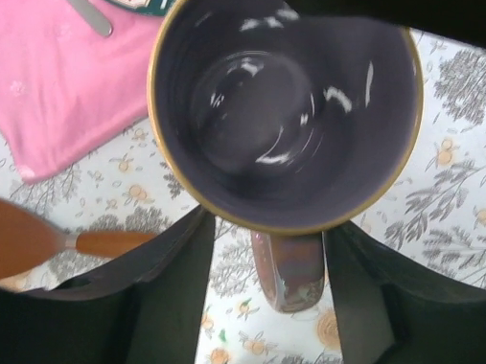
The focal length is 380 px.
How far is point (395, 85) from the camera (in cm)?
12.4
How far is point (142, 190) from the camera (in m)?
0.336
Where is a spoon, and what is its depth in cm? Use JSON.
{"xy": [90, 12], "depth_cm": 31.1}
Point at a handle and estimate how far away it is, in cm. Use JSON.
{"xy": [290, 266], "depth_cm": 13.0}
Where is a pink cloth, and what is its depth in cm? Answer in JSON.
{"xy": [60, 86], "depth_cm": 32.1}
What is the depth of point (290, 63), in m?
0.154
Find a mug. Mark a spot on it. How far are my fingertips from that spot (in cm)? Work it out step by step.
Where the fingertips would meet: at (268, 214), depth: about 14.9 cm
Mug: at (286, 113), depth: about 16.1 cm
Ahead = object depth - fingertip depth = 16.1 - 14.9 = 1.2 cm
Right of the fingertips: about 0.8 cm
Down from the fingertips: about -4.2 cm
Distance = sqrt(ahead^2 + right^2 + down^2) = sqrt(1.2^2 + 0.8^2 + (-4.2)^2) = 4.4 cm
